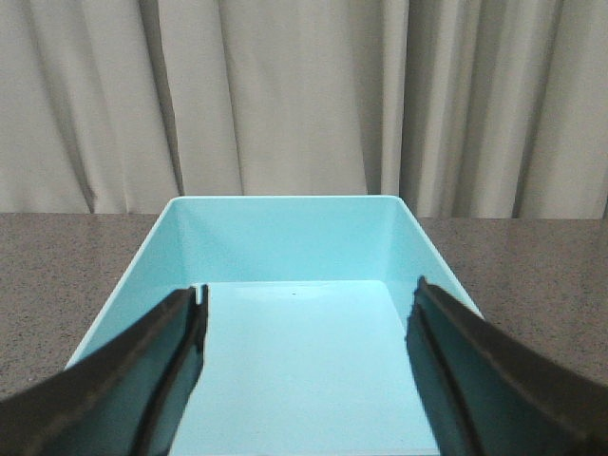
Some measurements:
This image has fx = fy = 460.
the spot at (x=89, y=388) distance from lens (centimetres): 7
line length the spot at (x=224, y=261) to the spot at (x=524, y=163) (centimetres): 47
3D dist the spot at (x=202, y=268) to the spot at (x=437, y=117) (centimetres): 39
